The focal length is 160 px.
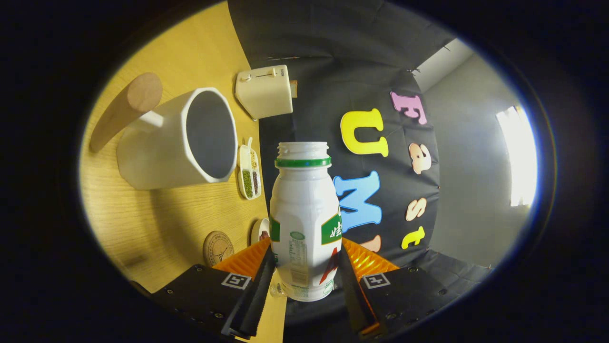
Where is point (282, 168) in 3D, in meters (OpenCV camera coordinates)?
(-0.017, -0.007, 0.102)

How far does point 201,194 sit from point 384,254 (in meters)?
1.185

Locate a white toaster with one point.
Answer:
(264, 91)

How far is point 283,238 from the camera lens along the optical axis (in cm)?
10.1

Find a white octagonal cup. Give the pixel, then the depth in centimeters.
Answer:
[178, 140], 7.6 centimeters

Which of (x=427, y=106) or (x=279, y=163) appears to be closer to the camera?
(x=279, y=163)

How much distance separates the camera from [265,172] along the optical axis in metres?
0.827

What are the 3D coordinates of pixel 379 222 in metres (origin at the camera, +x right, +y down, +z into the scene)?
(0.467, 0.337, 0.904)

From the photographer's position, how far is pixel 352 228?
880 millimetres

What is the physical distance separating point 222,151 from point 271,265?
14.1 centimetres

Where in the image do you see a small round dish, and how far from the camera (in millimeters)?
(260, 230), 404 millimeters

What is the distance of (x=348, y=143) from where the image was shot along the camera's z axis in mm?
889

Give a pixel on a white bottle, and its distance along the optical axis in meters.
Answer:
(304,214), 0.096 meters

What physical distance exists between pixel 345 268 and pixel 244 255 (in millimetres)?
79

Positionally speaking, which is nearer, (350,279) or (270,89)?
(350,279)

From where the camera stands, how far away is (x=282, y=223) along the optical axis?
0.100 meters

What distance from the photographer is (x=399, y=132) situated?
3.072ft

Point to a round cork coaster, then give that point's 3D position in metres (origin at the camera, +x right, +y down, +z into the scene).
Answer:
(218,247), at (-0.169, 0.152, 0.229)

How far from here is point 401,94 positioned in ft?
3.070

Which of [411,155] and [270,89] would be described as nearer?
[270,89]

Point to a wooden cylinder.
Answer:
[126, 109]

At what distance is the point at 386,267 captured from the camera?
8.3 centimetres

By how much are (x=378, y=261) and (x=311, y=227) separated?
0.061 meters
